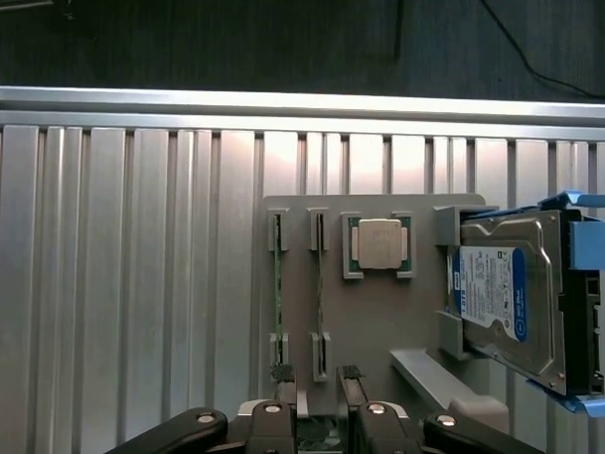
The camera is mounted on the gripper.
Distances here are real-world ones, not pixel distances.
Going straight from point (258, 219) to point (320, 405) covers 18 cm.
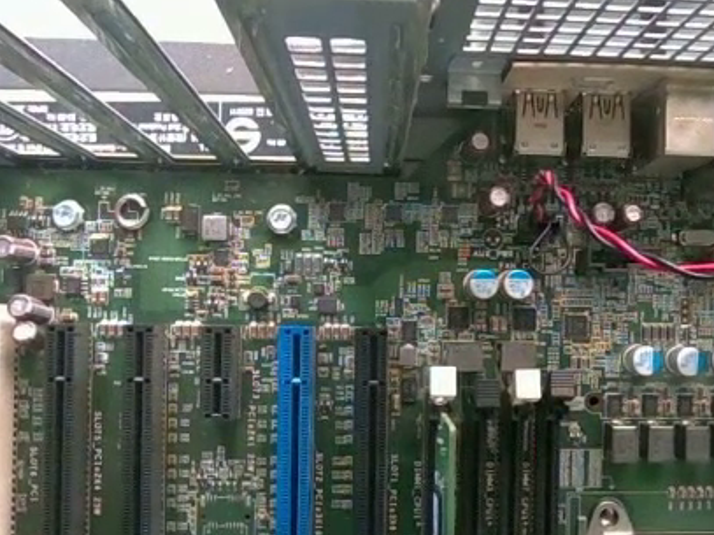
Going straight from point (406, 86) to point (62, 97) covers 7 cm.
